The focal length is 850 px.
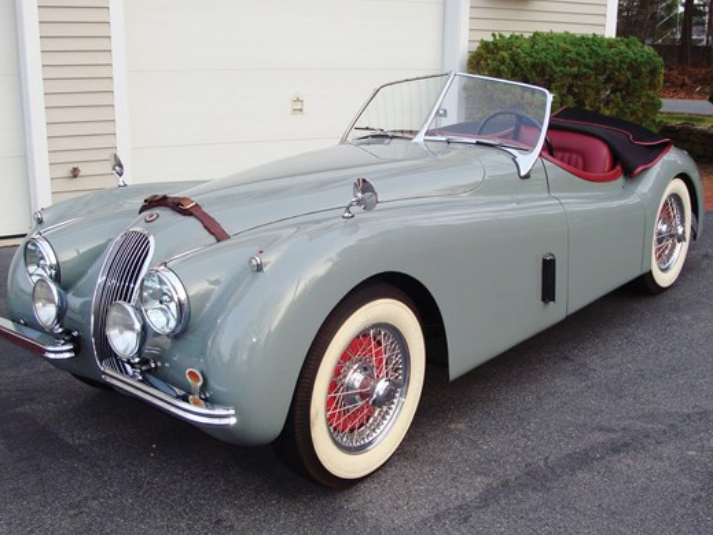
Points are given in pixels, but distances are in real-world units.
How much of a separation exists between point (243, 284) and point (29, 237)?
1314 millimetres

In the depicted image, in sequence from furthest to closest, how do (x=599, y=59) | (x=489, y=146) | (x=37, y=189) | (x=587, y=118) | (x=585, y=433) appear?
1. (x=599, y=59)
2. (x=37, y=189)
3. (x=587, y=118)
4. (x=489, y=146)
5. (x=585, y=433)

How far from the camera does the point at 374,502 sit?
3028 millimetres

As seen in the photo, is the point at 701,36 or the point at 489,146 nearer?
the point at 489,146

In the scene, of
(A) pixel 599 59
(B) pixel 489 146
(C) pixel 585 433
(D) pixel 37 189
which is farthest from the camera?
(A) pixel 599 59

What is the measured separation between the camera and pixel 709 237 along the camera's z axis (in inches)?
267

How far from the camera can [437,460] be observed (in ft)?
10.9

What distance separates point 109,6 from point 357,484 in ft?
17.2

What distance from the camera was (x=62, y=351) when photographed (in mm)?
3215

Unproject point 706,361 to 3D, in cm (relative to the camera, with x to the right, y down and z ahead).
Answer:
(175, 47, 424)

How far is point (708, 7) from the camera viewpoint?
132 feet

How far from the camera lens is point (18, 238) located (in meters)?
7.04

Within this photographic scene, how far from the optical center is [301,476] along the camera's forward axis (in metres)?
3.00

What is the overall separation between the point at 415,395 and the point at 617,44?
6.98 metres

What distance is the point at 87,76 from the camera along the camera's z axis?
7008 millimetres

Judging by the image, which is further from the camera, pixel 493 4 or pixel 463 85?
pixel 493 4

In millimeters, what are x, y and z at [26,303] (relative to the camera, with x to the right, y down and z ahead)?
(-1347, 146, 3490)

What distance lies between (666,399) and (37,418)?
2783mm

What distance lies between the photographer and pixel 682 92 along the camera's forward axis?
87.2ft

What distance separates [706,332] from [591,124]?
4.68ft

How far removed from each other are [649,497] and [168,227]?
2.00m

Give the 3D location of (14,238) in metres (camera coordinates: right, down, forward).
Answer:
(-2.82, -0.24, 7.05)

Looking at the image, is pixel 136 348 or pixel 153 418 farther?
pixel 153 418
